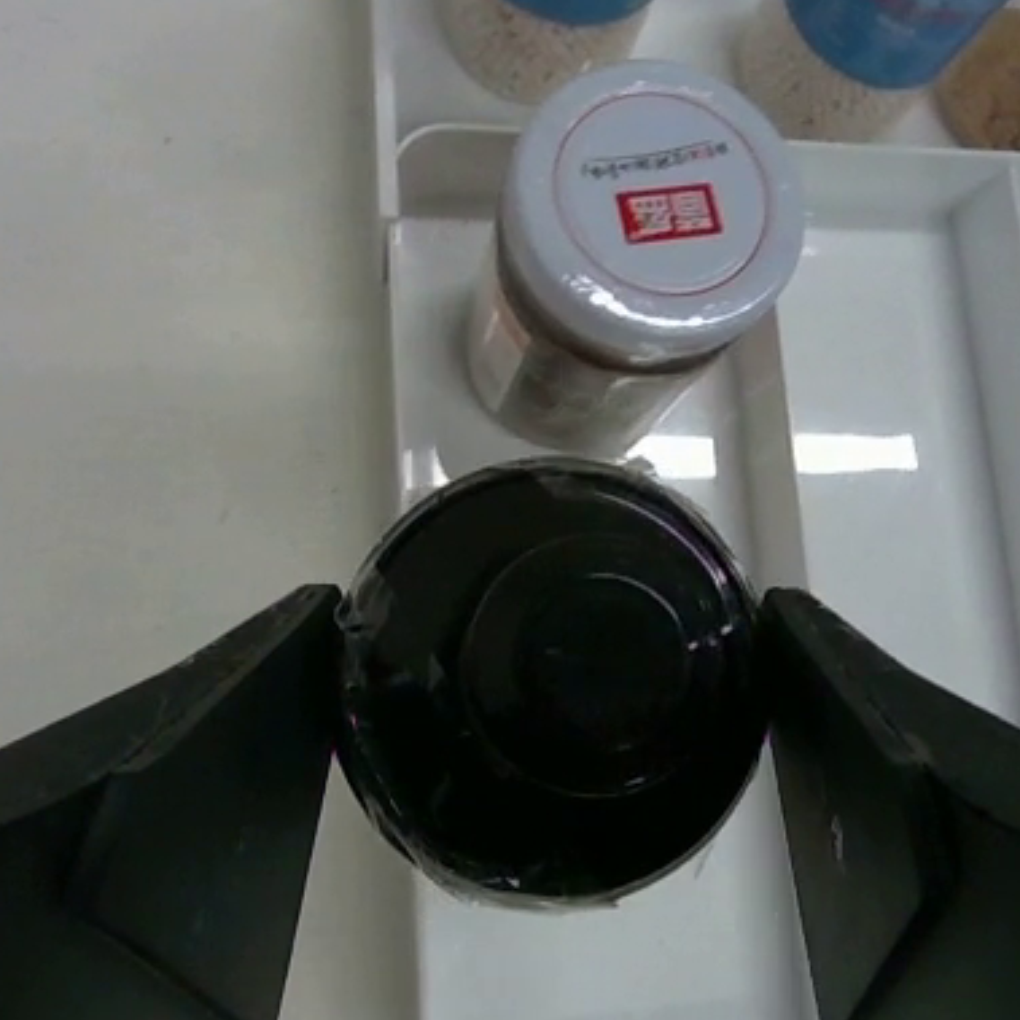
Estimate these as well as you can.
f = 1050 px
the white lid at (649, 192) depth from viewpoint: 8.2 in
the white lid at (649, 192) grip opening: 2.3 in
